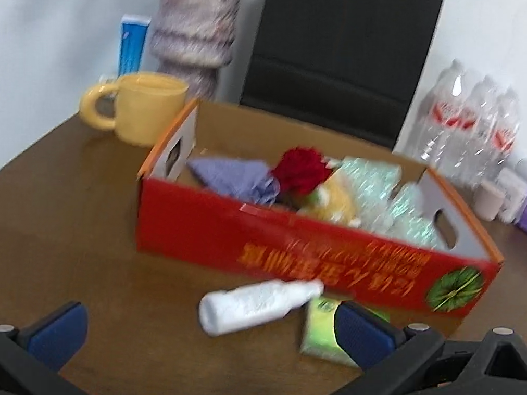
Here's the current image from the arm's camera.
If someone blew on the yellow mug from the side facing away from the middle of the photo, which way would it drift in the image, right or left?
right

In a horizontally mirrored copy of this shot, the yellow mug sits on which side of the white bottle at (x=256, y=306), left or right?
right

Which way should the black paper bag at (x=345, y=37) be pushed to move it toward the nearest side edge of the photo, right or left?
right

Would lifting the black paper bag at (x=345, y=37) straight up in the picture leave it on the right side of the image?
yes

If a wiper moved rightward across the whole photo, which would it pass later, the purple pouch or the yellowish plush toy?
the yellowish plush toy

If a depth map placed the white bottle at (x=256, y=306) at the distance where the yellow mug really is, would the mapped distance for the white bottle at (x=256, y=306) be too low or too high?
too high

